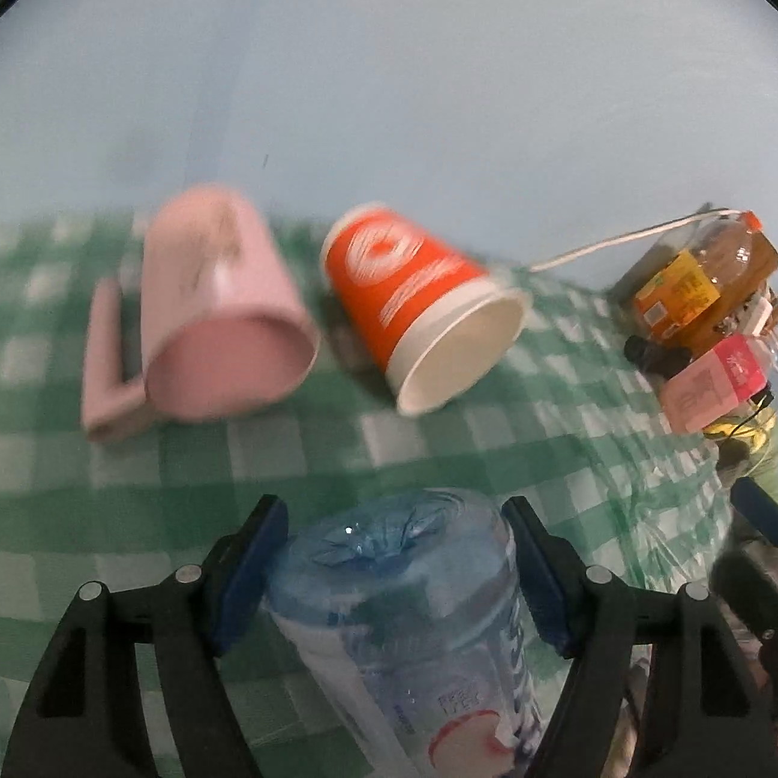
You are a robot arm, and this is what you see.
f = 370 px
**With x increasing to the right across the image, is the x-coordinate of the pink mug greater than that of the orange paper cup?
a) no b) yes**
a

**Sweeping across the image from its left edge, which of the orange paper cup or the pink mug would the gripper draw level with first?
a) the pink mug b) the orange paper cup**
a

